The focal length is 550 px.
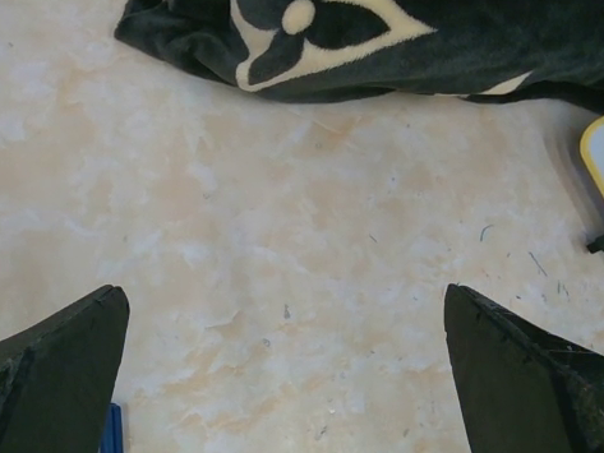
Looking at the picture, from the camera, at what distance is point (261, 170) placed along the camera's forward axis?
0.407m

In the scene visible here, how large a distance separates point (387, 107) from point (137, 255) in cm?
24.1

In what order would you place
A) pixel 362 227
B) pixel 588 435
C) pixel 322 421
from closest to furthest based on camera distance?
pixel 588 435 < pixel 322 421 < pixel 362 227

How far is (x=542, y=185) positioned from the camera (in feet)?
1.629

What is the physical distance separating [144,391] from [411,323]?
0.637 ft

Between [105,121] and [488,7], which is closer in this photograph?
[488,7]

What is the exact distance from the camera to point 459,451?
15.28 inches

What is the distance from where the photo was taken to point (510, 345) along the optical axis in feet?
0.361

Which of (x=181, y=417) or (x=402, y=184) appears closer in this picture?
(x=181, y=417)

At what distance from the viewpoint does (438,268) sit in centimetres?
43.1

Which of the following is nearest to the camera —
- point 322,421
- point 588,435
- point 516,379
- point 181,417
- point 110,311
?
point 588,435

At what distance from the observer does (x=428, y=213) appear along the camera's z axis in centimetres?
44.5

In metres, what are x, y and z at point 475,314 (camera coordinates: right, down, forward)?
(0.041, 0.021, 0.131)

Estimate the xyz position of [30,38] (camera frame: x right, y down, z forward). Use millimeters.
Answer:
(-192, -132, 380)

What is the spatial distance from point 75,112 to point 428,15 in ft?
0.788

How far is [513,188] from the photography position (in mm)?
485

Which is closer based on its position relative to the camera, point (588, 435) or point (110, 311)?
point (588, 435)

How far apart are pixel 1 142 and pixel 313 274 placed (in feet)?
0.741

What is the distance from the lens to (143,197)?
370mm

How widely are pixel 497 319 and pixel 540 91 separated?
1.507ft

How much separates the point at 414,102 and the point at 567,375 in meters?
0.412

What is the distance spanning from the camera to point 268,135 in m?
0.419

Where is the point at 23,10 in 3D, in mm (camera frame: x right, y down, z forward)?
(-199, -154, 385)
